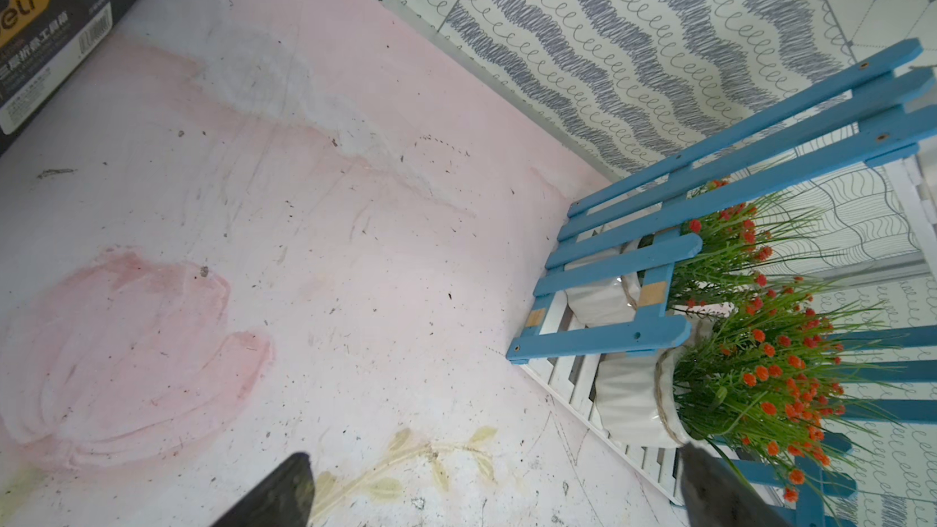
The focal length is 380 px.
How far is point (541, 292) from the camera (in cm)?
38.7
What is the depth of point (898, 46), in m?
0.246
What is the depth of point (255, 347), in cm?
23.7
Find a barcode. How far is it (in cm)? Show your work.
Position in the image: (96, 31)
Edge pixels: (79, 47), (109, 17)
Size in the image = sqrt((109 - 79)**2 + (47 - 17)**2) = 42 px
Actual size ~ 2.4 cm
Depth = focal length * actual size / size in the image = 380 * 2.4 / 42 = 21.7 cm
